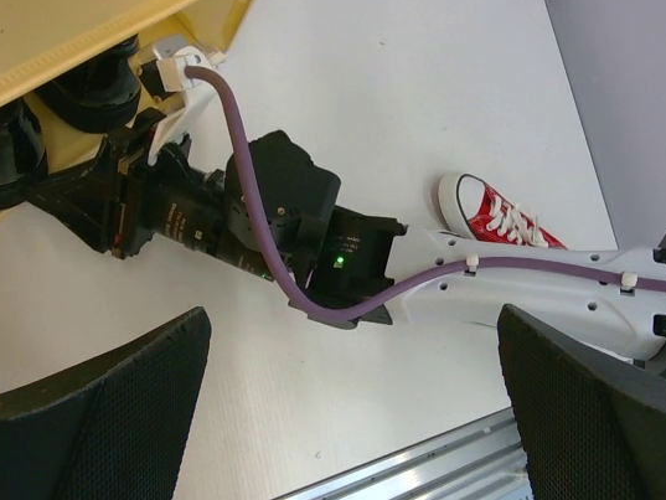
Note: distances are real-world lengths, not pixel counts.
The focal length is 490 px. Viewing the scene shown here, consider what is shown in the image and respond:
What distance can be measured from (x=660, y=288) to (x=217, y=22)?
0.439 meters

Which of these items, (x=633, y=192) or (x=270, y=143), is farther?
(x=633, y=192)

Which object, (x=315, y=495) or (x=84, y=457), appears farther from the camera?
(x=315, y=495)

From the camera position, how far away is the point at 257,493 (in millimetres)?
438

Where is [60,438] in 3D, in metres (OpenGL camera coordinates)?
(-0.046, -0.032, -0.083)

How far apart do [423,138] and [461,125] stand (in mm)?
81

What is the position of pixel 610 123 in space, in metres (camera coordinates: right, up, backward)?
(0.507, 0.231, -0.857)

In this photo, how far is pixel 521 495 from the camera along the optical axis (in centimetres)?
57.3

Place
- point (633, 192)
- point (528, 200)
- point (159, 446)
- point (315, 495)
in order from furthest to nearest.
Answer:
1. point (633, 192)
2. point (528, 200)
3. point (315, 495)
4. point (159, 446)

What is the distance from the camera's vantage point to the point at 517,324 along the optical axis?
0.400 feet

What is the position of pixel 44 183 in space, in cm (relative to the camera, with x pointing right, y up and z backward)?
(-21.9, 5.1, -37.4)

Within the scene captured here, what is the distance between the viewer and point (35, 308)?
15.55 inches

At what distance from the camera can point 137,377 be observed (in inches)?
4.26

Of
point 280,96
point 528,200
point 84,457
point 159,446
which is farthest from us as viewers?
point 528,200

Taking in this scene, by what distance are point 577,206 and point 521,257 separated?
1.740ft

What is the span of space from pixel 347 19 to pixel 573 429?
25.08 inches

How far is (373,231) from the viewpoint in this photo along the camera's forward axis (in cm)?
35.4

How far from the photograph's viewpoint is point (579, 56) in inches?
35.40

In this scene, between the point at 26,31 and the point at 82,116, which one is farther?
the point at 82,116

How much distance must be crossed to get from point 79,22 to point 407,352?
0.430m

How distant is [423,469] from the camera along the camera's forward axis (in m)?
0.520

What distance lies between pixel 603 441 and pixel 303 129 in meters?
0.515

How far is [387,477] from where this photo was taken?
0.499 m
